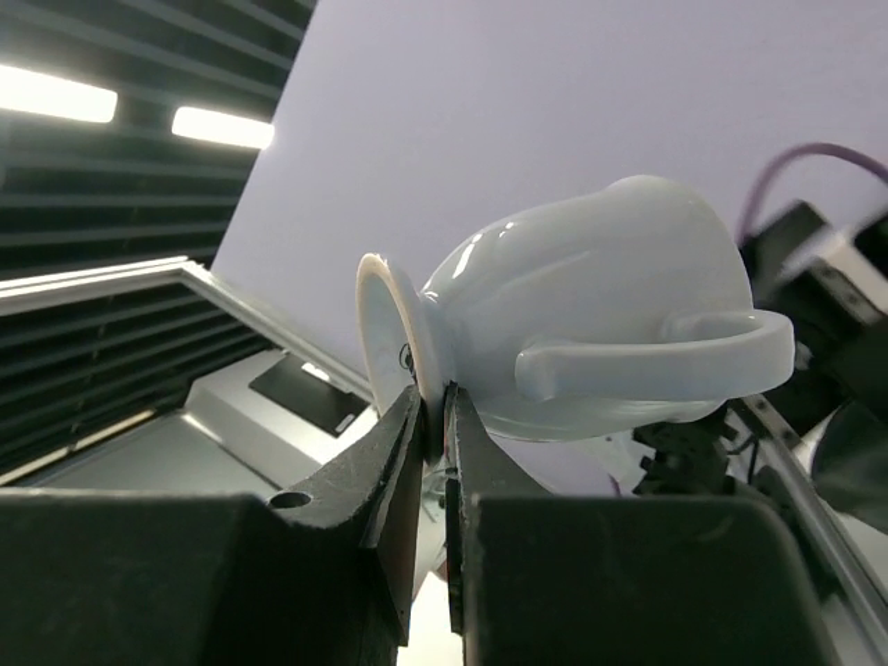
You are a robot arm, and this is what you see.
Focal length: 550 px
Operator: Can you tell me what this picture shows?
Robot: A dark gripper holds a glossy white cup by its rim, tipped on its side, in an indoor space with bright ceiling lights and some dark equipment in the background.
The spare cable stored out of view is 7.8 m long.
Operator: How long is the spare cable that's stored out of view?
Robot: The spare cable is 7.8 m long.
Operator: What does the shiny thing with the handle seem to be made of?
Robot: Glazed ceramic, by the look of it
Operator: how long the white mug @ [597, 319] is? Report lengths in inches. Answer in a sentence.
Robot: Judging from the image, the white mug @ [597, 319] is about 4.9 in long.
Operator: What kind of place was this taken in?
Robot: It is an indoor room with a dark slatted ceiling and bright rectangular lights.
